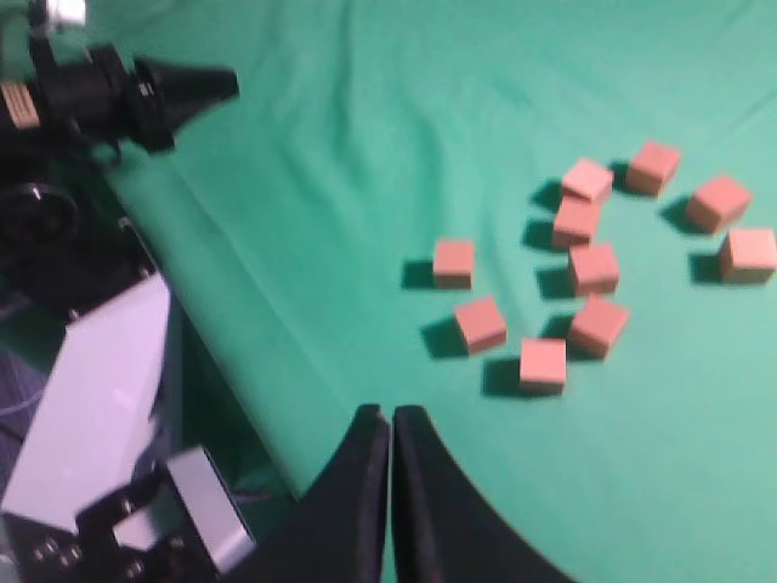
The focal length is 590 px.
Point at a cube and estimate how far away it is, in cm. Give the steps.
Pixel: (719, 203)
Edges: (697, 189), (737, 219)
Size in the image = √((737 − 697)² + (219 − 189)²) = 50 px
Actual size ≈ 3.7 cm
Distance = focal length × actual size / size in the image = 590 × 3.7 / 50 = 43.7 cm
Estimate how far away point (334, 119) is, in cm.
62.0
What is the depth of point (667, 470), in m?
0.382
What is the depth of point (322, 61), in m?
0.677
